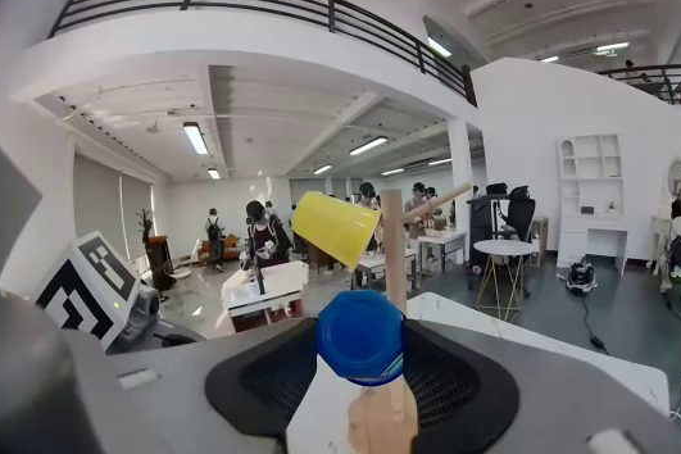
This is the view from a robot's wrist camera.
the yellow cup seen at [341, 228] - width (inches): 2.0
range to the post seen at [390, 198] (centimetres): 18.3
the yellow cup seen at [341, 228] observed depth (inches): 7.2
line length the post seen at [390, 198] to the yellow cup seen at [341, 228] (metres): 0.055
